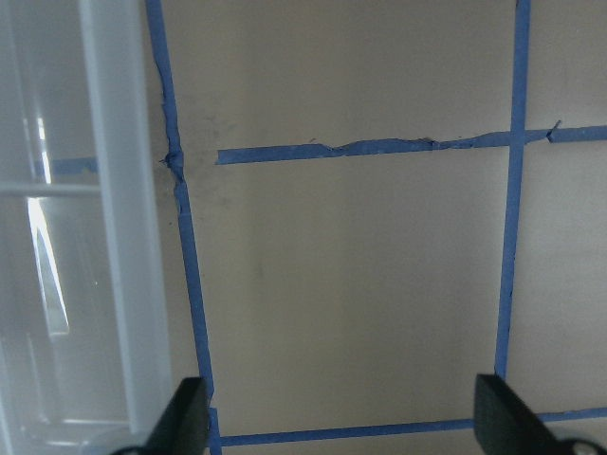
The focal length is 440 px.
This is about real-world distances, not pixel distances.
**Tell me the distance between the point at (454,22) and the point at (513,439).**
Around 25.9 centimetres

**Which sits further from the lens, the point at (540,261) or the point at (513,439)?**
The point at (540,261)

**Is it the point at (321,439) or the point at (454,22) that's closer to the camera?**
The point at (454,22)

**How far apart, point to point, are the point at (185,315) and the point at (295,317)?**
Around 8.5 centimetres

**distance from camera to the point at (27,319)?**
Around 33.6 centimetres

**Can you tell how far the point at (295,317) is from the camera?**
Around 34.3 centimetres

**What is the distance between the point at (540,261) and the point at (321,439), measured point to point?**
Around 23.2 centimetres

